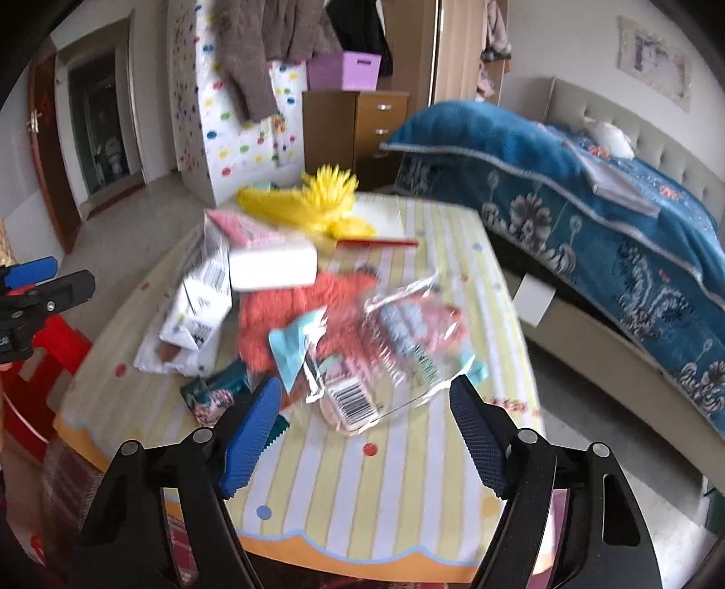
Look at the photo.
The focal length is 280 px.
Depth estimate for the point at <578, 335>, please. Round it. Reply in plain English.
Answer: Estimated at 46 cm.
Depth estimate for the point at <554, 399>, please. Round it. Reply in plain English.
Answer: Estimated at 58 cm.
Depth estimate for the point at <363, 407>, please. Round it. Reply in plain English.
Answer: Estimated at 17 cm.
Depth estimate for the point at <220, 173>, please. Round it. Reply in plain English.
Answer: Estimated at 111 cm.
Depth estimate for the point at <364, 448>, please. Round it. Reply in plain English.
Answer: Estimated at 15 cm.
